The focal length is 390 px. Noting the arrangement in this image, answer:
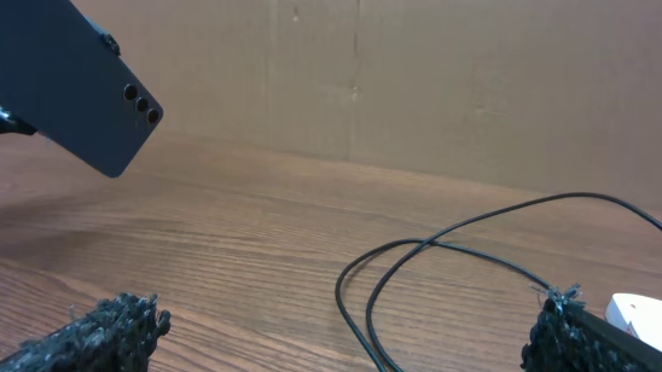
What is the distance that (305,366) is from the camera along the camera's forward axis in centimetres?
30.2

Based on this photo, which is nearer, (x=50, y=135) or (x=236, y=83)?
(x=50, y=135)

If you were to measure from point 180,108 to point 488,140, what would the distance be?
537mm

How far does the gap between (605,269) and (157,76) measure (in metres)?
0.739

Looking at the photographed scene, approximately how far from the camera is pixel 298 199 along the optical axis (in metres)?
0.535

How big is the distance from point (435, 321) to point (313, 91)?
41.4cm

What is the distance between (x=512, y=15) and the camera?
496 millimetres

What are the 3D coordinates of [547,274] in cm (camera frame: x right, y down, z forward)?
(22.8, 9.3, 40.3)

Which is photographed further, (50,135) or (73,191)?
(73,191)

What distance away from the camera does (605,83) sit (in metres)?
0.492

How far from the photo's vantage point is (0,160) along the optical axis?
0.622 m

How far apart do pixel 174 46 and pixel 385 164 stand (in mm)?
416

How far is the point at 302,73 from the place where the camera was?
2.051 feet

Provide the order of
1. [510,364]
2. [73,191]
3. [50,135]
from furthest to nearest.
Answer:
1. [73,191]
2. [510,364]
3. [50,135]

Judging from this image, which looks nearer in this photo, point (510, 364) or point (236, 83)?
point (510, 364)

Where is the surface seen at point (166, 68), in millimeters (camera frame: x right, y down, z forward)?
(-291, -209, 700)

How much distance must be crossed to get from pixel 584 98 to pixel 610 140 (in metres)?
0.072

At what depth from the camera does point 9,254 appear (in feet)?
1.362

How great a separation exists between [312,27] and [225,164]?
0.254 m

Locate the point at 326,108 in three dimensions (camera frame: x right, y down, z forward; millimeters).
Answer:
(-6, -127, 636)

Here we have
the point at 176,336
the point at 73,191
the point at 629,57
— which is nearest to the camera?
the point at 176,336

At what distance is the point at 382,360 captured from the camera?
31.0 centimetres

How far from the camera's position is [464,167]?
1.970ft
